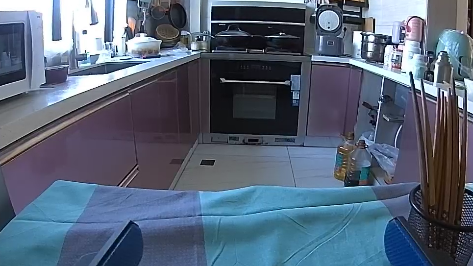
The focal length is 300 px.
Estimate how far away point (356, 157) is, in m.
1.862
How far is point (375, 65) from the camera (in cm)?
187.0
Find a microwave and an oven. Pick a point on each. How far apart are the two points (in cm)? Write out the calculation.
Microwave: pixel (13, 50), depth ~ 59.2 cm
Oven: pixel (255, 101), depth ~ 252.4 cm
Gap in the image plane ~ 62.8 cm
Depth gap = 252.4 - 59.2 = 193.2 cm
Distance = sqrt(gap in the image plane**2 + depth gap**2) = sqrt(62.8**2 + 193.2**2) = 203.2 cm
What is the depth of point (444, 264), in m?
0.079
